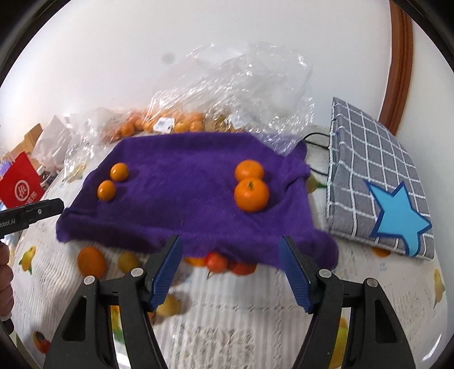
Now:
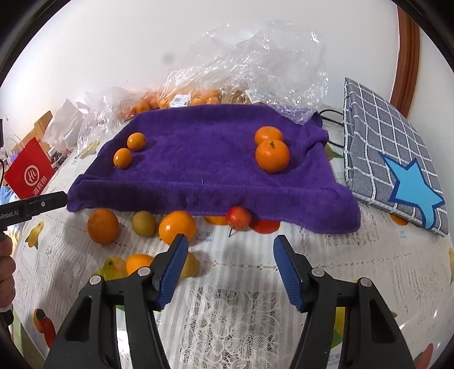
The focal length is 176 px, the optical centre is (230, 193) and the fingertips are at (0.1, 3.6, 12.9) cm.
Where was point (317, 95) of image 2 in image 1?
[302, 123]
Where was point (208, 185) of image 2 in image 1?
[185, 234]
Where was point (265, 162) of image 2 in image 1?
[243, 203]
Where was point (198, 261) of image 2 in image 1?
[179, 301]
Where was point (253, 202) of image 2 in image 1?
[229, 248]
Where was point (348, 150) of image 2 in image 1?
[331, 181]
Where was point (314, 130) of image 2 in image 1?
[296, 164]
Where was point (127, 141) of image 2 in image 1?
[110, 172]
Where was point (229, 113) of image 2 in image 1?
[212, 141]
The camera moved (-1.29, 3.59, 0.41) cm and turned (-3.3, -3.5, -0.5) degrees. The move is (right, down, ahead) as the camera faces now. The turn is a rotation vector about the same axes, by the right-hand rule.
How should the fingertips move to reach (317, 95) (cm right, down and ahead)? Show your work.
Same point in image 1: (302, 123)
Lens distortion: too large to triangulate
Depth by eye: about 23.0 cm
Right of the camera: about 14.4 cm
Down from the camera: about -16.0 cm
From the fingertips = (right, down, depth) - fingertips = (14.4, -16.0, 23.0) - (0.1, 3.6, 12.9) = (14.3, -19.6, 10.1) cm
Between the fingers? no
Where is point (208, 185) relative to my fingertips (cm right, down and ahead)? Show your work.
Same point in image 1: (185, 234)
Lens distortion: small
Corrected for the turn = (185, 234) rotated by (3.3, 3.5, 0.5) degrees = (196, 223)
Shift in y = 223 - 185 = 38 px
Pixels from centre = 223 - 193 = 30 px
Depth = (focal length * move down - pixels from centre * move ahead) / shift = (176 * 3.59 - 30 * 0.41) / 38 = (631.84 - 12.3) / 38 = 619.54 / 38 = 16.3 cm
Right of the camera = (x - centre x) * depth / focal length = (208 - 230) * 16.3 / 176 = -2.0 cm
Down from the camera = (y - centre y) * depth / focal length = (185 - 193) * 16.3 / 176 = -0.7 cm
From the fingertips = (right, down, depth) - fingertips = (-2.0, -0.7, 16.3) - (0.1, 3.6, 12.9) = (-2.1, -4.3, 3.4) cm
Between the fingers? no
